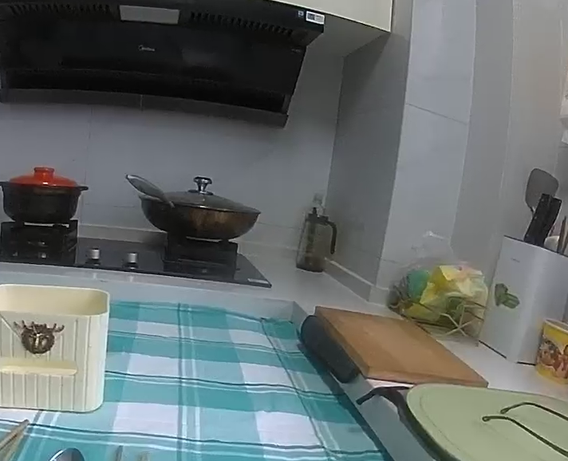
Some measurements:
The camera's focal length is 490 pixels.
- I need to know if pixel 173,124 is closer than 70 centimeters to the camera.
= no
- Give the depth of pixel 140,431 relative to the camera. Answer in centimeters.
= 50.0
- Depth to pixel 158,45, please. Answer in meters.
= 1.292
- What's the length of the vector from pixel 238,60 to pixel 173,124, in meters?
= 0.305
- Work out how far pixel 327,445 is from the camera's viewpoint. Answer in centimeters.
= 55.5
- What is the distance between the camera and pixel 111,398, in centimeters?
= 56.4
